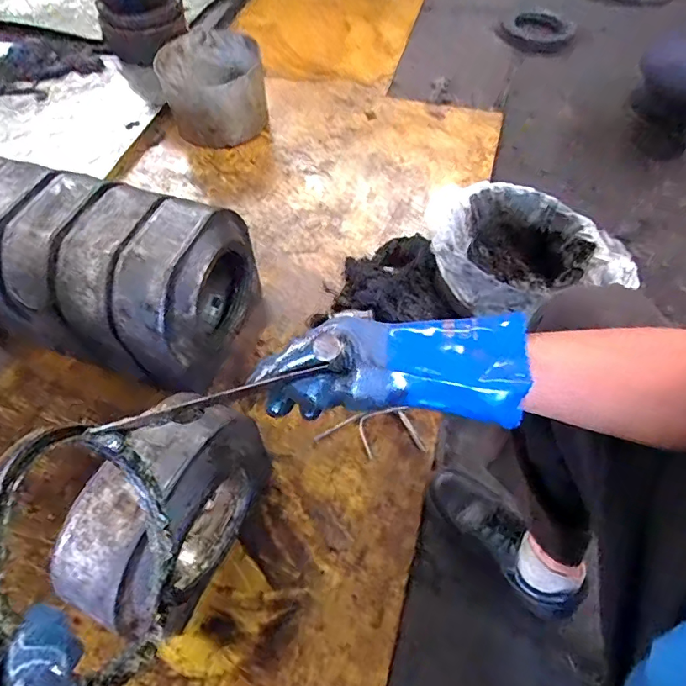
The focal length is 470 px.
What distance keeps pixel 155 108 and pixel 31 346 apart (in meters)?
0.788

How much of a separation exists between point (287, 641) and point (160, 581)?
1.175 feet

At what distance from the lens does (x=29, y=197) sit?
2.610 feet

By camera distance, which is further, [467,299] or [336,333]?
[467,299]

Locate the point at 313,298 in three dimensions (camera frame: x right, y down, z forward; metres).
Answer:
(-0.065, -0.099, 1.057)

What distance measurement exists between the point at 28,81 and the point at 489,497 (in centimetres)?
176.1

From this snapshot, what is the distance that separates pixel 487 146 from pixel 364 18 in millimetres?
876

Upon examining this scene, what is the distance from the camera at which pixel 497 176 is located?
4.840ft

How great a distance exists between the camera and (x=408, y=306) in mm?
978

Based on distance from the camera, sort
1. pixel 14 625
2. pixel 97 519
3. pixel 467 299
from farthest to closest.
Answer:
1. pixel 467 299
2. pixel 97 519
3. pixel 14 625

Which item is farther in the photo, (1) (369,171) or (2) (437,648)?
(1) (369,171)

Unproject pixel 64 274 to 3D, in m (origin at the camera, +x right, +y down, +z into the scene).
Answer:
(-0.433, -0.106, 0.729)

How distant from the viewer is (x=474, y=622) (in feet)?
2.313

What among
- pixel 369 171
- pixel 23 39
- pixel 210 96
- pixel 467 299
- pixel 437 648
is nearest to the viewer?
pixel 437 648

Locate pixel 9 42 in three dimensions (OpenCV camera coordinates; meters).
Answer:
(-1.103, -0.994, 1.553)

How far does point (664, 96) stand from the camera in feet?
4.332

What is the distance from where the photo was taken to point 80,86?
57.91 inches

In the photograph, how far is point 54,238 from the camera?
73.0 cm

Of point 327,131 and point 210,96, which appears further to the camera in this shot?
point 327,131

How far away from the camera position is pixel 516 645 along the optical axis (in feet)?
2.246

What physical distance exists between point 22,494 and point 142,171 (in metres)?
0.878

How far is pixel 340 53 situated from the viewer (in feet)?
5.644

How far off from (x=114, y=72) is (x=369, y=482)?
151.0 centimetres
